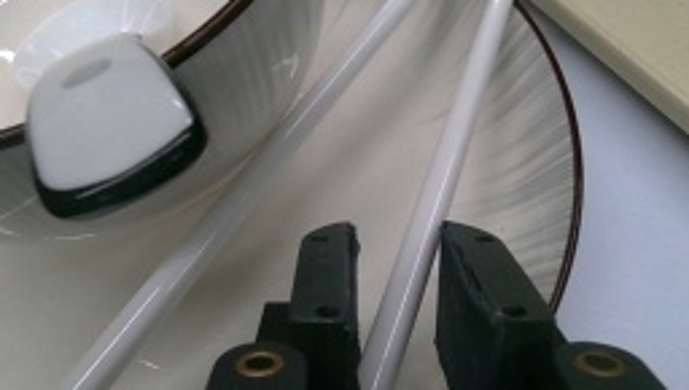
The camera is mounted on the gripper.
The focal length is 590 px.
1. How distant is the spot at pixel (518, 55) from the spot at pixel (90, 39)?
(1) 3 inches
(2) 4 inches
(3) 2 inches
2
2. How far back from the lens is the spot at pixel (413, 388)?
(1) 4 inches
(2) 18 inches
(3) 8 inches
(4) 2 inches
1
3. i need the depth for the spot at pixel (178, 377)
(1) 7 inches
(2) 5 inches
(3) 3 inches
2
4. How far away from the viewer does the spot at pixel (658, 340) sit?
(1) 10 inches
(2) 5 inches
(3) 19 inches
2
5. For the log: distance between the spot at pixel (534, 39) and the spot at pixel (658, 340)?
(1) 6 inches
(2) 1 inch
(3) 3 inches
3
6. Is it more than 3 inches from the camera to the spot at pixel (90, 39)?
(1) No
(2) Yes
2
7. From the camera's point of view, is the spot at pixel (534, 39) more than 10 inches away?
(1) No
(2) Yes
1
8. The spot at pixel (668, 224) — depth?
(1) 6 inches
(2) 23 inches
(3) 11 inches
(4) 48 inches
1
